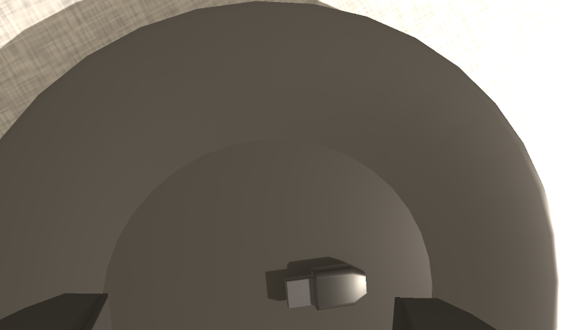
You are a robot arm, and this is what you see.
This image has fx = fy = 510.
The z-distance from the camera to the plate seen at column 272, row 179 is 217 millimetres.
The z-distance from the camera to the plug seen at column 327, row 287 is 216 millimetres.
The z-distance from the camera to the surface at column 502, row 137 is 216 millimetres.
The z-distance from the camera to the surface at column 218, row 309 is 219 millimetres.
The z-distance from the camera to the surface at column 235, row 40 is 196 millimetres.
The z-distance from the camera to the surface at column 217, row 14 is 191 millimetres.
